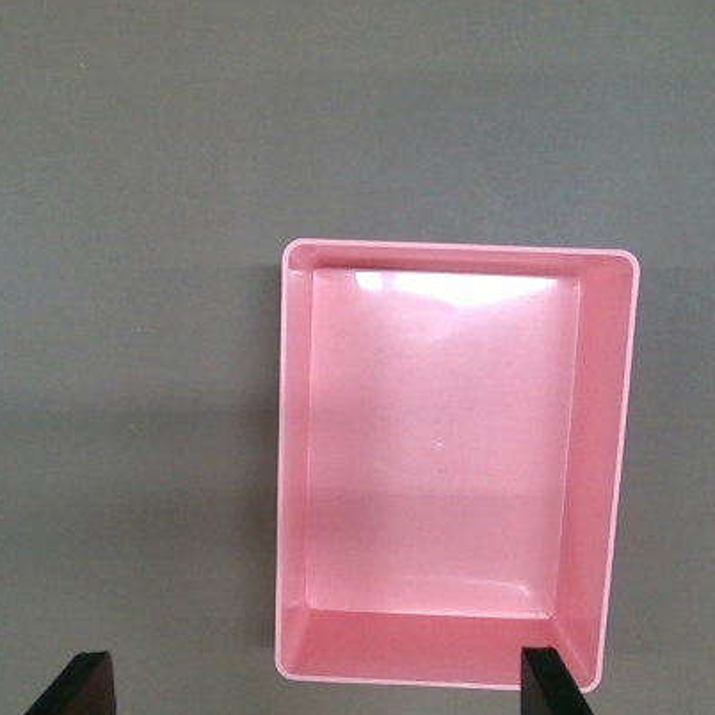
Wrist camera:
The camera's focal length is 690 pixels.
how should the end effector move to reach the pink bin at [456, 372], relative to itself
Measure in centimeters. Reply in plain English.
Should be 9.1 centimetres to the right, 4.3 centimetres up and 41.1 centimetres forward.
